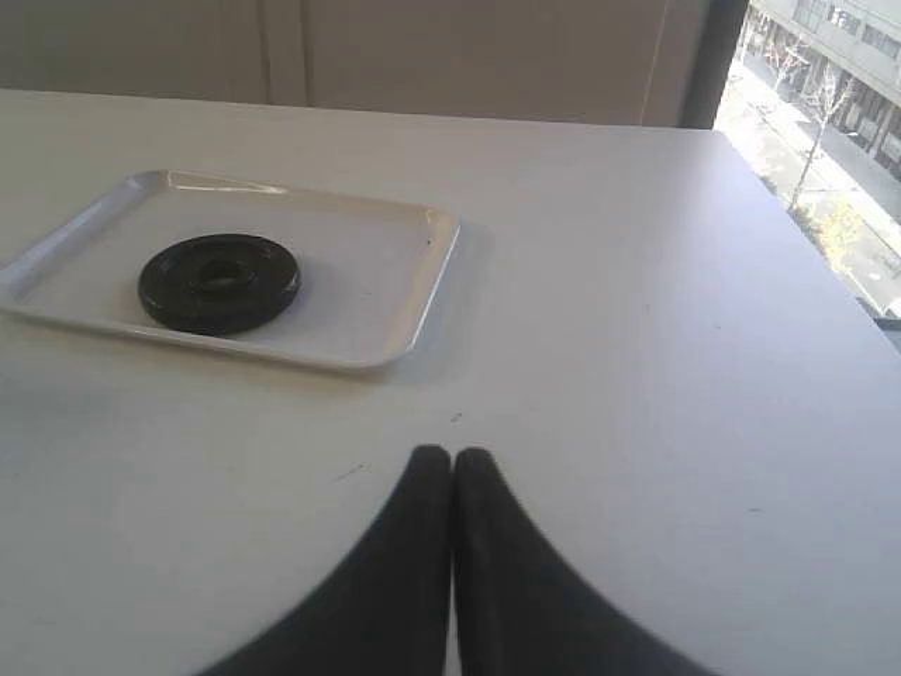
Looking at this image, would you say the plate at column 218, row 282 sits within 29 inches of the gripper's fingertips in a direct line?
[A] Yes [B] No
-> [A]
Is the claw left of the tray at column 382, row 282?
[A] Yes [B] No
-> [B]
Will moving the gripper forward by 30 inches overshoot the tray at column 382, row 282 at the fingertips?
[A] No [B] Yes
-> [B]
